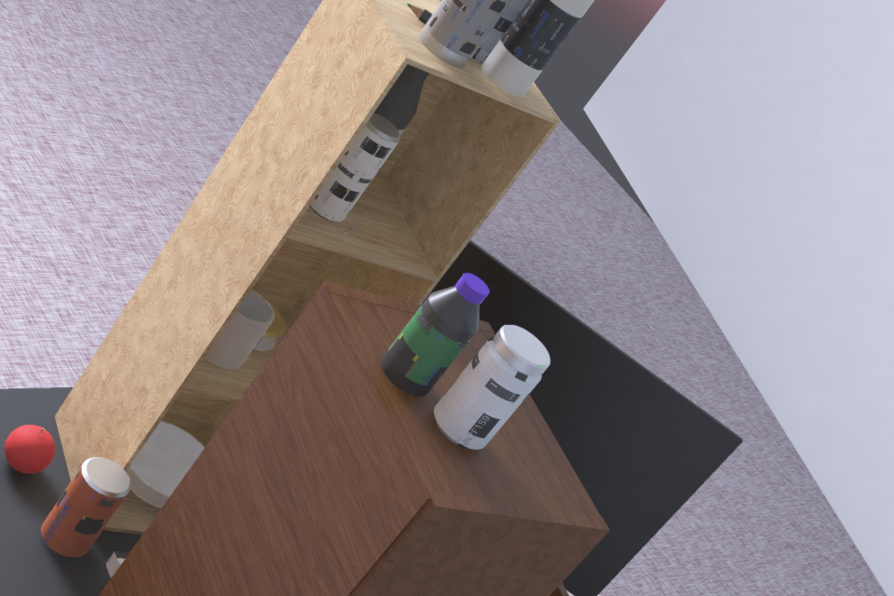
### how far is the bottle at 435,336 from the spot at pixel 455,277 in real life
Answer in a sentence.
My estimate is 0.62 metres.

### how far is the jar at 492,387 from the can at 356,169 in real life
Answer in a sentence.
My estimate is 0.45 metres.

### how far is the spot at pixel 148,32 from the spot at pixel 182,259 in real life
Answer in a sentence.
My estimate is 3.52 metres.

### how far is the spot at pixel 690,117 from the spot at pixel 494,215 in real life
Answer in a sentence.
My estimate is 1.52 metres.

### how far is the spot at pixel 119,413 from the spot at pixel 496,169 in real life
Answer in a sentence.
My estimate is 0.58 metres.

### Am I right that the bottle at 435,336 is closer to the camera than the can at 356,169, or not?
Yep.

